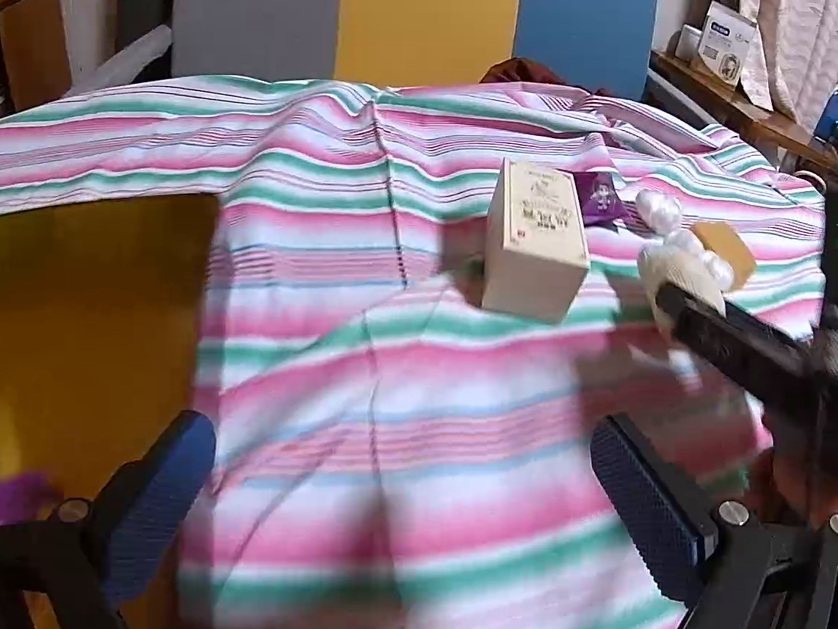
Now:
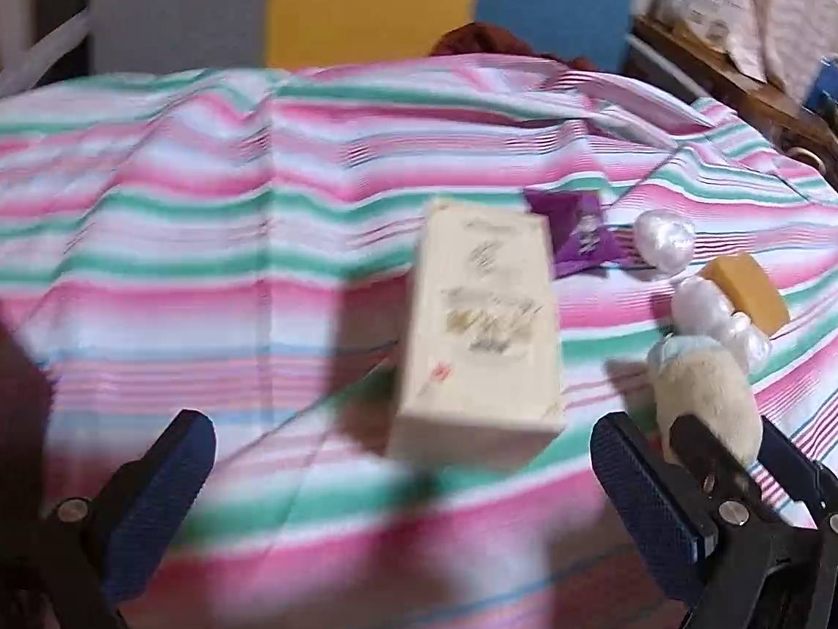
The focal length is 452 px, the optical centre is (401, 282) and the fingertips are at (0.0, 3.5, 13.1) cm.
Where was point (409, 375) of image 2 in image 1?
[504, 234]
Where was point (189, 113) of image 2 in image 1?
[313, 107]
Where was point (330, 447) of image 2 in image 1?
[450, 293]
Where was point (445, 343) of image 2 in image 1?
[522, 222]
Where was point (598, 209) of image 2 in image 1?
[611, 184]
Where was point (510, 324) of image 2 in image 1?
[557, 218]
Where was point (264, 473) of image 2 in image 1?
[408, 304]
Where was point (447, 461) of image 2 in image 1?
[519, 312]
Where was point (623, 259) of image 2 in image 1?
[628, 219]
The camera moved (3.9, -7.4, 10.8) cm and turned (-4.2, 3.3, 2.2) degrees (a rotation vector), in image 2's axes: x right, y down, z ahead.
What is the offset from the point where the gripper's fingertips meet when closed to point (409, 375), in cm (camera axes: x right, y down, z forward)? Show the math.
Same point in image 1: (504, 234)
Lens distortion: small
Corrected for the turn = (504, 234) rotated by (4.2, -3.3, -2.2) degrees = (475, 197)
Shift in y = 197 - 375 = -178 px
Pixels from centre = 197 - 282 = -85 px
Depth = (focal length * move down - pixels from centre * move ahead) / shift = (452 * (-7.4) - (-85) * 10.8) / (-178) = (-3344.8 - (-918)) / (-178) = -2426.8 / (-178) = 13.6 cm
Right of the camera = (x - centre x) * depth / focal length = (409 - 401) * 13.6 / 452 = 0.2 cm
Down from the camera = (y - centre y) * depth / focal length = (375 - 282) * 13.6 / 452 = 2.8 cm
From the fingertips = (right, down, depth) - fingertips = (0.2, 2.8, 13.6) - (0.0, 3.5, 13.1) = (0.2, -0.7, 0.5) cm
Between the fingers? maybe
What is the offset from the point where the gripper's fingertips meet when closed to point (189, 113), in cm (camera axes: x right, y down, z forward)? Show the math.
Same point in image 1: (313, 107)
Lens distortion: too large to triangulate
Estimated depth: about 28.3 cm
Right of the camera: about -15.3 cm
Down from the camera: about -12.1 cm
From the fingertips = (right, down, depth) - fingertips = (-15.3, -12.1, 28.3) - (0.0, 3.5, 13.1) = (-15.3, -15.6, 15.2) cm
Between the fingers? no
